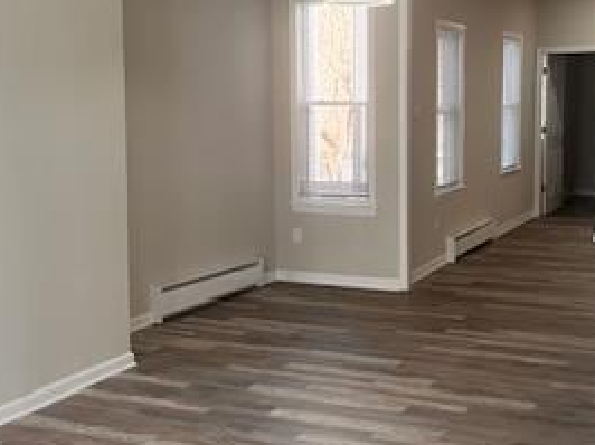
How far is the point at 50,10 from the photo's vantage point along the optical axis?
177 inches

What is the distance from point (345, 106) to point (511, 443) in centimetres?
375

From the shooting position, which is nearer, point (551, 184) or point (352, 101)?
point (352, 101)

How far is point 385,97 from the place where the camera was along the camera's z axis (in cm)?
708

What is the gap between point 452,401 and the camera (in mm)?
4564

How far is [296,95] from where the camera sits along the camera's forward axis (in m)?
7.34

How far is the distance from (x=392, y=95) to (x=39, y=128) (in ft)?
10.6

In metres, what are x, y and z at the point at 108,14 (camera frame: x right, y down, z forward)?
(-0.93, -1.03, 4.88)

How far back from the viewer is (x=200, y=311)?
6.47 metres

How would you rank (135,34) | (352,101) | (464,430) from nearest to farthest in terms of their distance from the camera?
(464,430)
(135,34)
(352,101)

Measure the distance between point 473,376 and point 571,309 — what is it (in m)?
1.72

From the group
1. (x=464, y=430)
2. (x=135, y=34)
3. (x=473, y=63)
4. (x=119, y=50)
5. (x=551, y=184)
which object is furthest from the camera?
(x=551, y=184)

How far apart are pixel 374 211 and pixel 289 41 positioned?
1423 millimetres

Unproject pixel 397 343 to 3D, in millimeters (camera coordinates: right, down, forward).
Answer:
(578, 696, 5637)

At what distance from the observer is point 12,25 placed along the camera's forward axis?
4281 millimetres

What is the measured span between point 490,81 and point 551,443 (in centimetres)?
561

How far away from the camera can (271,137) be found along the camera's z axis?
24.4 ft

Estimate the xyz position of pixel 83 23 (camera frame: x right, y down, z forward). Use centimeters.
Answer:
(-101, -95, 470)

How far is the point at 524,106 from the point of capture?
34.0 ft

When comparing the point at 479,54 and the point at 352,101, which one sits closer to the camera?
the point at 352,101

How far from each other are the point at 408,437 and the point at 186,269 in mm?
2728

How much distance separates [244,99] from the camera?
7.05m
